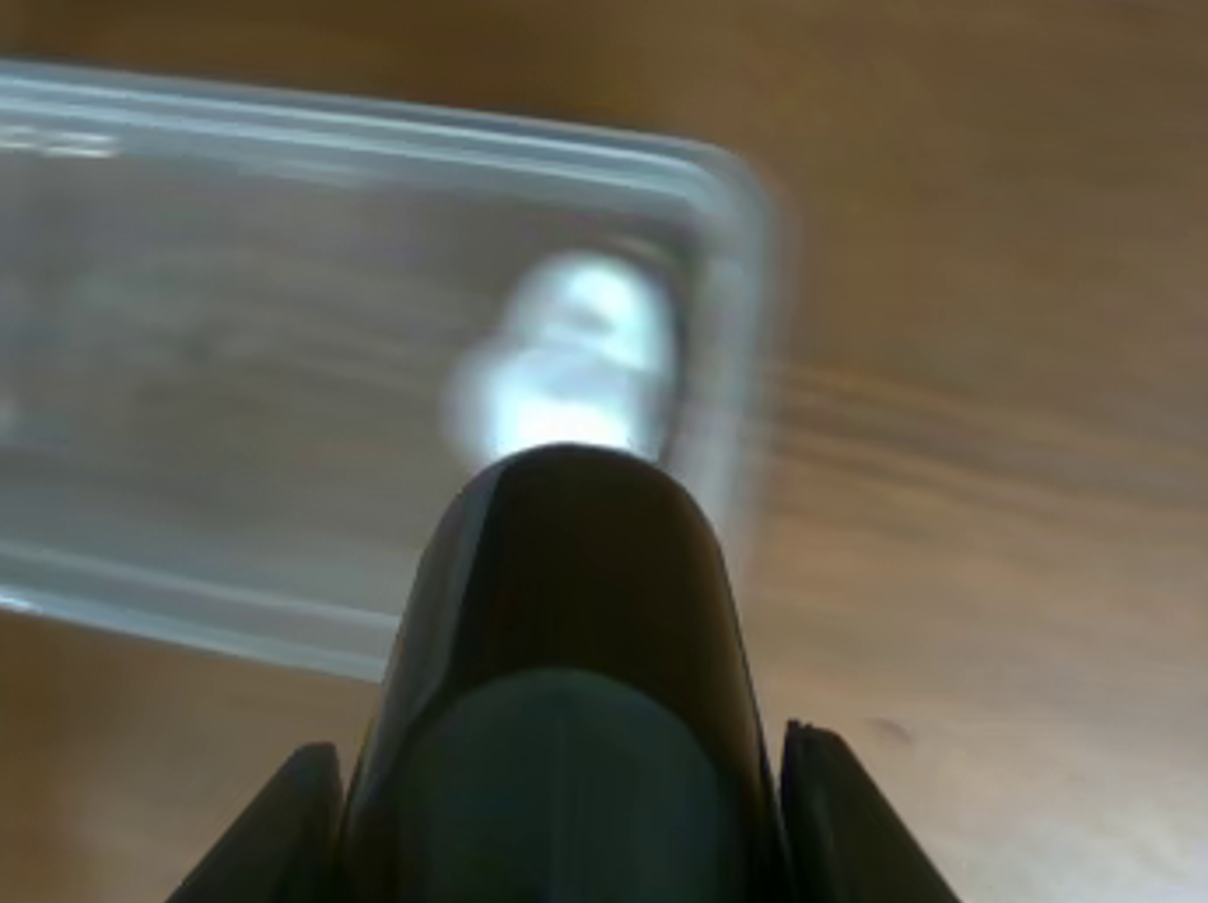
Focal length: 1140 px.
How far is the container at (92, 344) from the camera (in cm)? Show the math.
True size ≈ 18.7 cm
Edges: (112, 627), (173, 81)
Apparent size = √((173 - 112)² + (627 - 81)²) = 549 px
Distance = focal length × true size / apparent size = 1140 × 18.7 / 549 = 38.8 cm
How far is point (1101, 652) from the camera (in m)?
0.33
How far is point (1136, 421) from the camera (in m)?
0.33
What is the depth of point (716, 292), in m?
0.35
